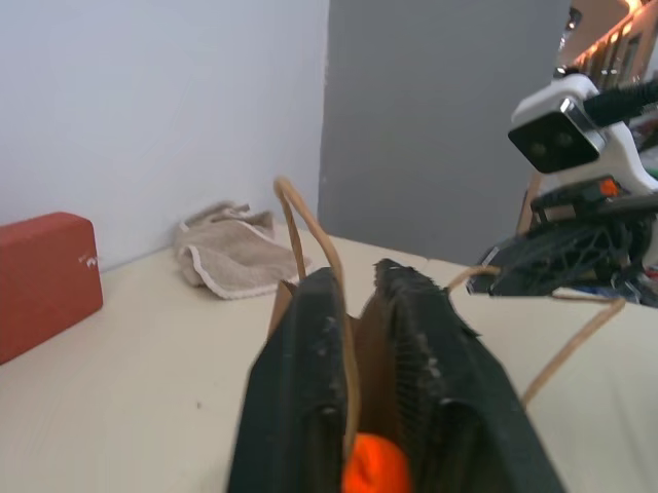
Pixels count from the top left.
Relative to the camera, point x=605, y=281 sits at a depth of 221 millimetres.
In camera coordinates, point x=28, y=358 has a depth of 397 millimetres.
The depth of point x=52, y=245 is 412 millimetres.
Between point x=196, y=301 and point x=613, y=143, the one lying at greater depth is point x=196, y=301.
